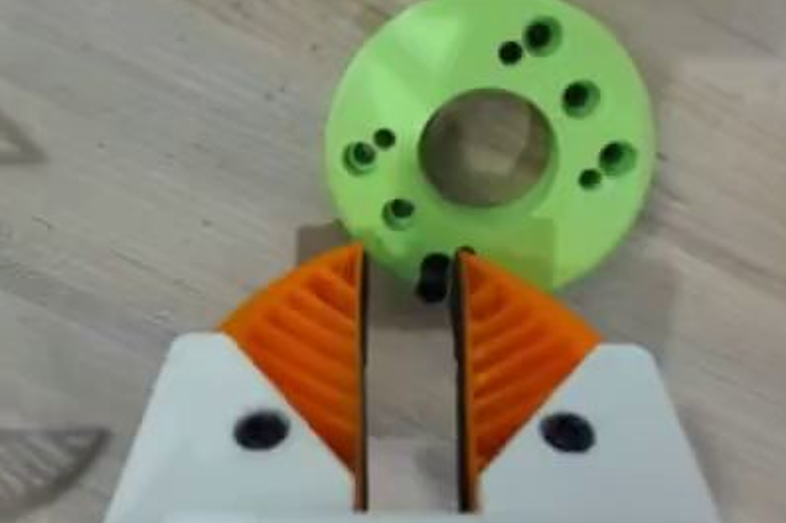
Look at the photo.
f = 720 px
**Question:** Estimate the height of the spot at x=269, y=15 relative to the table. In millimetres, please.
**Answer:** 0 mm.

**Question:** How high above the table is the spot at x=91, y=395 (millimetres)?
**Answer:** 0 mm.

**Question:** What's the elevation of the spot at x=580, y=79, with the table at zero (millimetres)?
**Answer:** 18 mm.

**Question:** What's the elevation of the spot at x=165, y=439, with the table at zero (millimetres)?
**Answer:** 127 mm.

